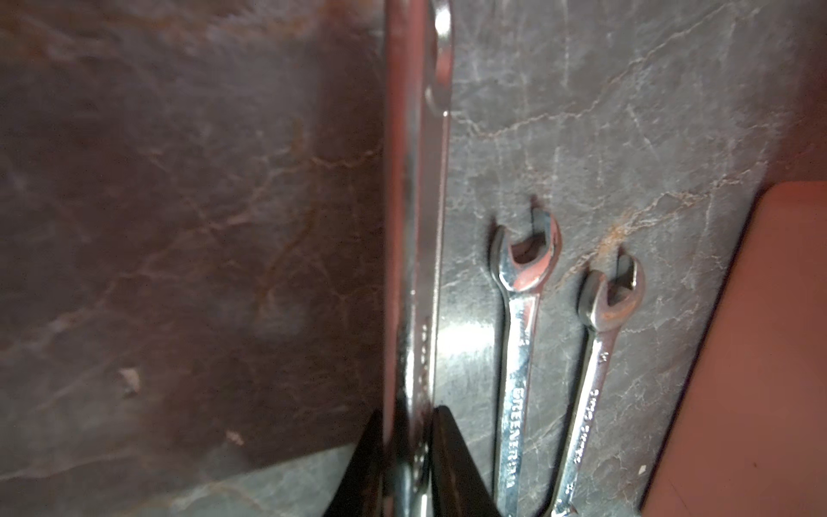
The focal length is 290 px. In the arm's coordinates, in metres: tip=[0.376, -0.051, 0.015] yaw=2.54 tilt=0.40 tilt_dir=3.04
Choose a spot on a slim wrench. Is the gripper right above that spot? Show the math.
Slim wrench: pixel (521, 278)
Spot straight below the gripper: (410, 420)
Error right in the picture ≈ 0.038 m
Error up in the picture ≈ 0.042 m
Picture right, in the arm's axes = (cos(yaw), sin(yaw)) = (cos(2.54), sin(2.54)) = (-0.824, 0.566)
Picture up, in the arm's axes = (-sin(yaw), cos(yaw)) = (-0.566, -0.824)
Move = error right × picture right + error up × picture up = 0.038 × (-0.824, 0.566) + 0.042 × (-0.566, -0.824) = (-0.055, -0.013) m
Goal = tip + move = (0.376, -0.051) + (-0.055, -0.013) = (0.321, -0.064) m
Distance to move = √((-0.055)² + (-0.013)²) = 0.057 m
Lined up (within 0.02 m)? 0.057 ≥ 0.02, so no
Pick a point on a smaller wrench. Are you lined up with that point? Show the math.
Smaller wrench: pixel (607, 306)
Spot straight below the gripper: (410, 420)
Error right in the picture ≈ 0.082 m
Error up in the picture ≈ 0.026 m
Picture right, in the arm's axes = (cos(yaw), sin(yaw)) = (cos(2.54), sin(2.54)) = (-0.824, 0.566)
Picture up, in the arm's axes = (-sin(yaw), cos(yaw)) = (-0.566, -0.824)
Move = error right × picture right + error up × picture up = 0.082 × (-0.824, 0.566) + 0.026 × (-0.566, -0.824) = (-0.082, 0.025) m
Goal = tip + move = (0.376, -0.051) + (-0.082, 0.025) = (0.294, -0.026) m
Distance to move = √((-0.082)² + 0.025²) = 0.086 m
Lined up (within 0.02 m)? 0.086 ≥ 0.02, so no
